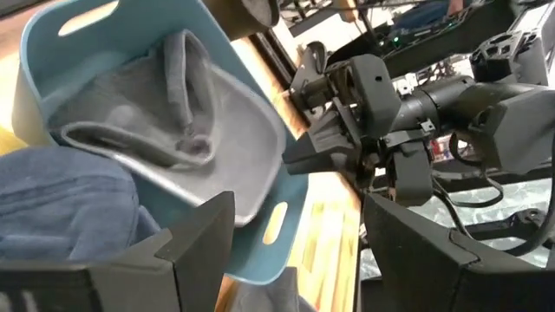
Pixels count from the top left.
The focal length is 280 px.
Quick one: depth of the surface at <182, 54>?
a. 21.2 centimeters b. 31.0 centimeters
-> b
What's the distance between the surface at <54, 241> and the surface at <215, 286>?
a. 97.3 centimeters b. 26.4 centimeters c. 13.8 centimeters d. 50.7 centimeters
-> c
How far does the surface at <215, 286> lie from the point of view of this shot?
a. 17.1 centimeters b. 8.3 centimeters
-> b
Which object has the greater depth, the surface at <331, 283> or the surface at <519, 42>?
a. the surface at <519, 42> b. the surface at <331, 283>
-> b
Report the depth value at the surface at <183, 166>.
a. 7.4 centimeters b. 28.1 centimeters c. 14.4 centimeters d. 3.8 centimeters
-> b
Quick one: how much further out is the surface at <180, 125> than the surface at <54, 241>?
a. 22.9 centimeters b. 15.1 centimeters
-> b
